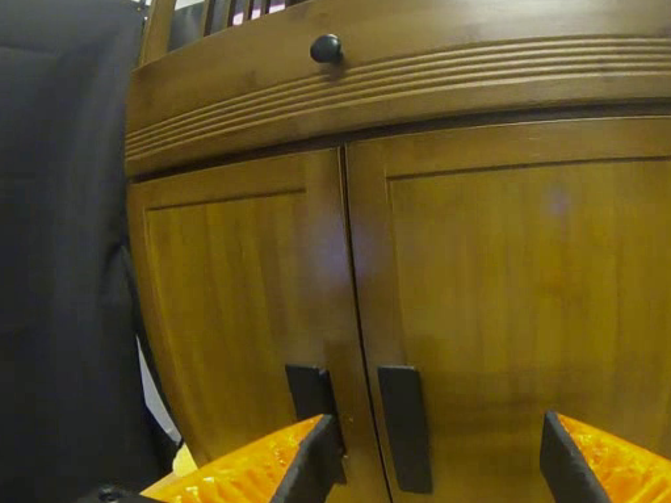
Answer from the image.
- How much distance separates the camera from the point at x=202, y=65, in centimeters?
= 37.2
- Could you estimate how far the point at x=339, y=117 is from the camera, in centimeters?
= 30.7
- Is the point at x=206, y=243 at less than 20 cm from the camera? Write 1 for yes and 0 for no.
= 0
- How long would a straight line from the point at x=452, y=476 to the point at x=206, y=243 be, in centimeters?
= 33.0
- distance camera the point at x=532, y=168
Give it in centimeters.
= 25.1
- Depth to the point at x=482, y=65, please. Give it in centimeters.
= 25.1
